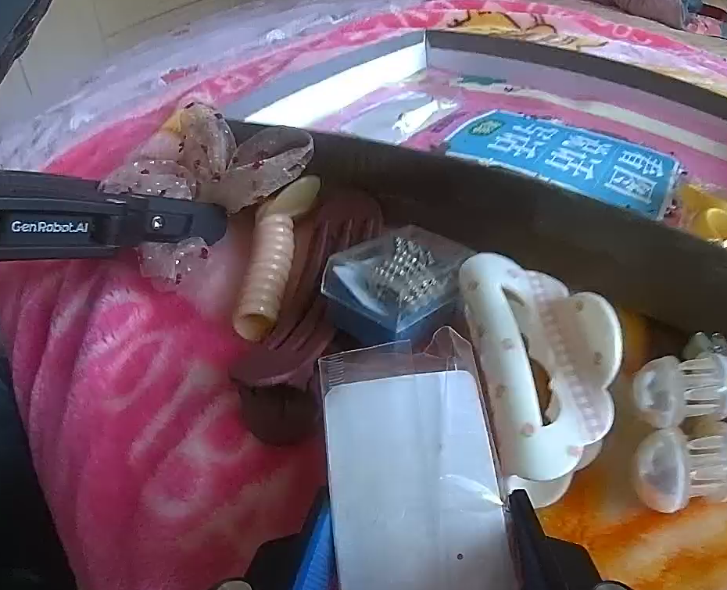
At what distance from the camera does the spot at pixel (194, 355) appear? Roughly is fine. Tell me briefly.
Answer: Maybe 18 centimetres.
Identify whichever of the spot at pixel (206, 2) and the spot at pixel (721, 143) lies farther from the camera. Tell me briefly.
Answer: Looks like the spot at pixel (206, 2).
Please determine how far apart the spot at pixel (721, 143) and the spot at pixel (105, 481) are. Roughly is fine. Tell me briefly.
Answer: Estimated: 40 centimetres.
Tell me the distance from the viewpoint to the spot at pixel (205, 92). Roughly is fine. Tell me briefly.
Answer: Depth: 45 centimetres.
Tell me the distance between the camera and the spot at pixel (105, 481). Roughly is fine. Tell me briefly.
Answer: Roughly 15 centimetres from the viewpoint.
How far off is the spot at pixel (483, 343) from whoever took this picture? Roughly is fine. Tell me briefly.
Answer: About 13 centimetres from the camera.
Taking 6 centimetres as the threshold, is the spot at pixel (405, 313) beyond it from the camera? Write 1 for yes and 0 for no.
Answer: 1
